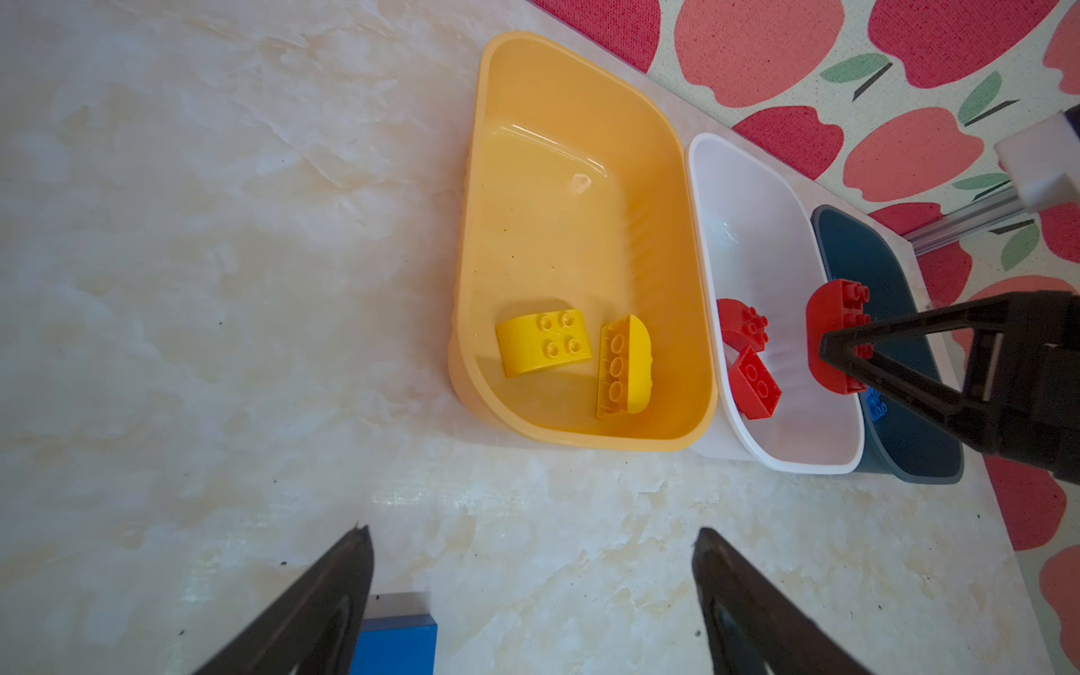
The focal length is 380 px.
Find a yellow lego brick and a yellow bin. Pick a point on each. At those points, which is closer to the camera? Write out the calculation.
Yellow lego brick: at (541, 341), depth ≈ 23.3 cm
Yellow bin: at (579, 233), depth ≈ 30.0 cm
Compare the depths: 23.3 < 30.0
Closer to the camera: yellow lego brick
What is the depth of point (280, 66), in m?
0.23
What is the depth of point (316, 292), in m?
0.20
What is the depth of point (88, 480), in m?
0.15
